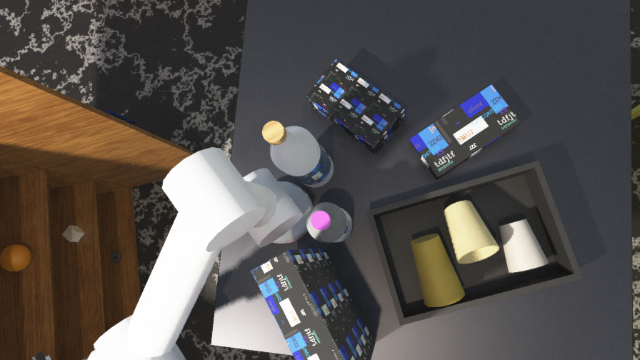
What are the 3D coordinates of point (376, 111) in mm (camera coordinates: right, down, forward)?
(104, -126, 829)

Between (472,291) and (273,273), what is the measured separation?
41.2 cm

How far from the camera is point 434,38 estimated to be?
898 millimetres

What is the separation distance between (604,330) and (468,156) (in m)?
0.37

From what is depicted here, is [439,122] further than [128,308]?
No

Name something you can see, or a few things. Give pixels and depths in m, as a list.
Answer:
- bottle (329, 223): 0.707 m
- box (356, 106): 0.837 m
- cup (468, 233): 0.735 m

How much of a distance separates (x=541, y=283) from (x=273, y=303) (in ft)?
1.45

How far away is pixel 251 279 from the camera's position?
895mm

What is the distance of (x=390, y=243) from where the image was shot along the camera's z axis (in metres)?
0.85

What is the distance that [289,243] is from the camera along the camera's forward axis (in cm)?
89.1

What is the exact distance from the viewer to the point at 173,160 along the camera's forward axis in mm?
1703

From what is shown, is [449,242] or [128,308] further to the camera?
[128,308]

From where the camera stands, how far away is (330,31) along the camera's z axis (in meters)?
0.94

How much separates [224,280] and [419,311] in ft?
1.25

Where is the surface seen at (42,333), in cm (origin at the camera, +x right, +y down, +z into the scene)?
(-85.6, 47.5, 140.4)

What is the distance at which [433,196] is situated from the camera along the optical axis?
0.78 meters

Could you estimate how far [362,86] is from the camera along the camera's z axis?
0.84 metres

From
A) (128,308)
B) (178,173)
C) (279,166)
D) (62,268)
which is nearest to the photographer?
(178,173)
